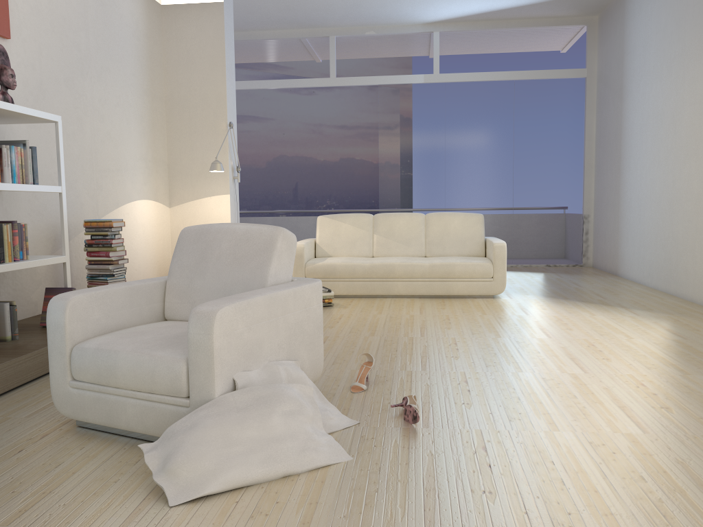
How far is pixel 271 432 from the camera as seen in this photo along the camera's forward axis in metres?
2.17

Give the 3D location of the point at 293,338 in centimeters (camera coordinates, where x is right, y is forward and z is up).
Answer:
(-26, 273, -34)

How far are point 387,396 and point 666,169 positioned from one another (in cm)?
477

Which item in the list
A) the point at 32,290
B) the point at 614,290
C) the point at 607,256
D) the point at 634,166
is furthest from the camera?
the point at 607,256

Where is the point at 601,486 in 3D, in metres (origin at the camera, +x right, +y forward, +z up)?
(0.83, 2.01, -0.74)

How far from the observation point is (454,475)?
6.91ft

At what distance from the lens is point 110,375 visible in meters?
2.46

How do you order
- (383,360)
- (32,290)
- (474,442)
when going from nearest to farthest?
(474,442) → (383,360) → (32,290)

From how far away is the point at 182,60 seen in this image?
266 inches

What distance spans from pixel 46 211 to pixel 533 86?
22.6ft

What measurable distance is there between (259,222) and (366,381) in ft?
25.2

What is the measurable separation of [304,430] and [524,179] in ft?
24.7

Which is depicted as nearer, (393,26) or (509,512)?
(509,512)

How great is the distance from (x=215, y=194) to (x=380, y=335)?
10.8 feet

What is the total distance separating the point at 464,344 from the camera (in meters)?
4.10

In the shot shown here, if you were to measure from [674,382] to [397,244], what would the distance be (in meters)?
3.79

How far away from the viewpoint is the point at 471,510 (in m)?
1.87

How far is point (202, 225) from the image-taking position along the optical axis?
10.2 feet

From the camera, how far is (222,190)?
270 inches

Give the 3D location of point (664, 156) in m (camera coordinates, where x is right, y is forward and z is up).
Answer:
(3.25, 6.32, 1.11)

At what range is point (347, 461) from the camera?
7.34 ft

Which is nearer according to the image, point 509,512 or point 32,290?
point 509,512

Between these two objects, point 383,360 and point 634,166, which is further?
point 634,166
